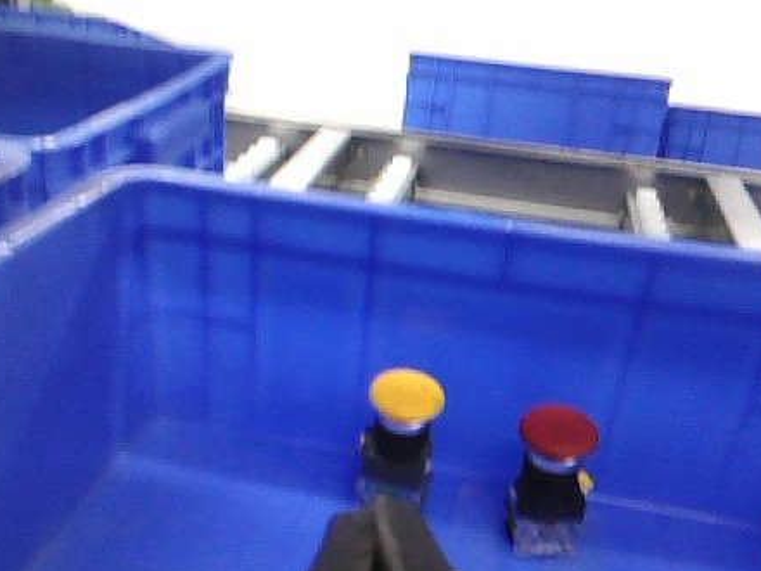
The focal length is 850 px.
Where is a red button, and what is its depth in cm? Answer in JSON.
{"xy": [559, 431], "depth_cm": 41.8}
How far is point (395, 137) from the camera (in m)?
1.128
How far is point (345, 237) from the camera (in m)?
0.443
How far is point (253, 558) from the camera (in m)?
0.436
